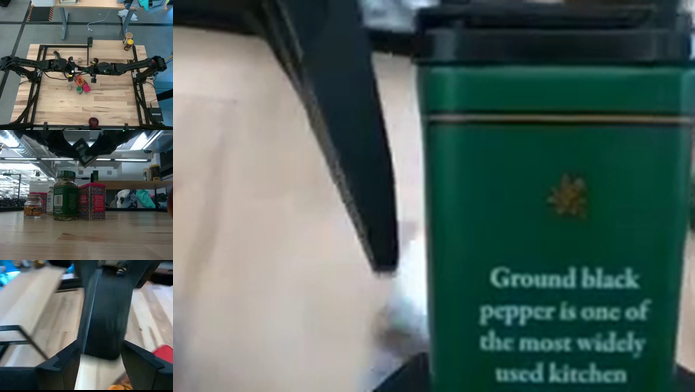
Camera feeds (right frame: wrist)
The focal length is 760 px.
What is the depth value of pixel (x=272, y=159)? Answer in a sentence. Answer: Pixel (x=272, y=159) is at a depth of 437 millimeters.
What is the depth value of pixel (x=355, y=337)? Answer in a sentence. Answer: Pixel (x=355, y=337) is at a depth of 358 millimeters.
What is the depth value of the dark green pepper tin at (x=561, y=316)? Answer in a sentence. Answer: The dark green pepper tin at (x=561, y=316) is at a depth of 79 millimeters.
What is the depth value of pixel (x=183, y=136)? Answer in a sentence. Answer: Pixel (x=183, y=136) is at a depth of 437 millimeters.
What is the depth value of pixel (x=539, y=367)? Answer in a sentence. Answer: Pixel (x=539, y=367) is at a depth of 80 millimeters.
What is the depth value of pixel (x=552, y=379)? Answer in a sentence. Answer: Pixel (x=552, y=379) is at a depth of 80 millimeters.
